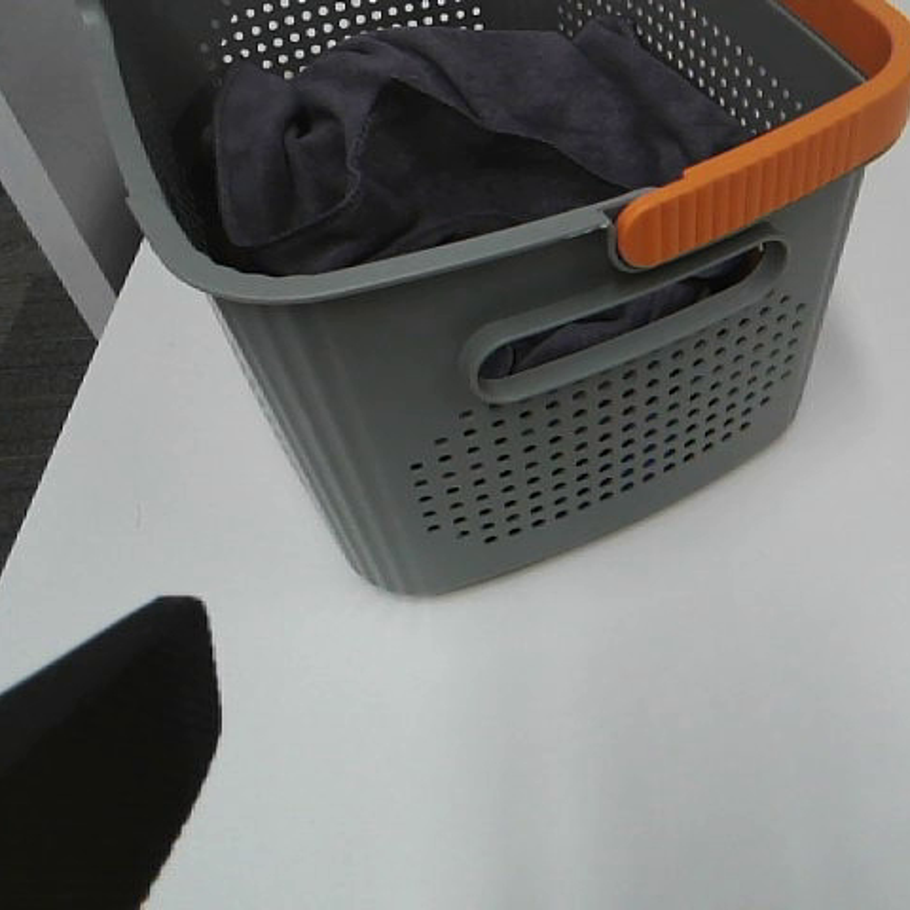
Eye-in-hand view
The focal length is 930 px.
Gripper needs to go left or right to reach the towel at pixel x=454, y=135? Left, I think.
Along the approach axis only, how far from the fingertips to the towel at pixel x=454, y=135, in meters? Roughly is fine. It's 0.35 m.
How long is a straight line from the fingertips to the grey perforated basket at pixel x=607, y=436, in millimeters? 240 mm from the fingertips.
